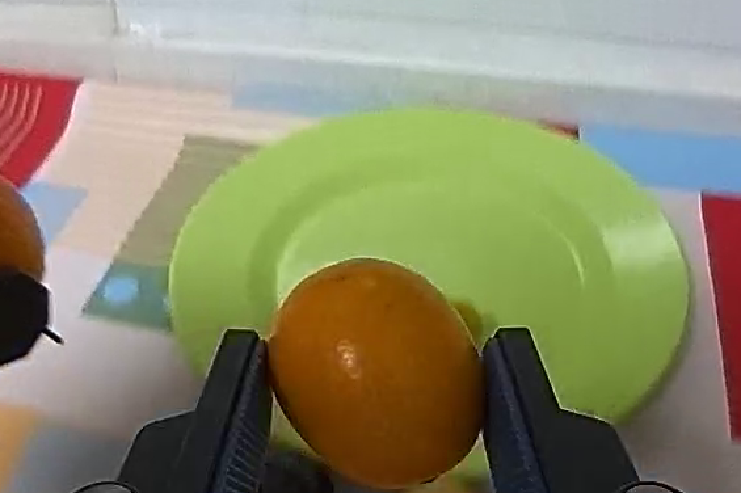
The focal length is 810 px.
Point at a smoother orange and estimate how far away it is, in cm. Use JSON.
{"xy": [377, 374], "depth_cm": 10.8}
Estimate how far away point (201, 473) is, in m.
0.08
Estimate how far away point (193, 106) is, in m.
0.45
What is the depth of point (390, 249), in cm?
36.2
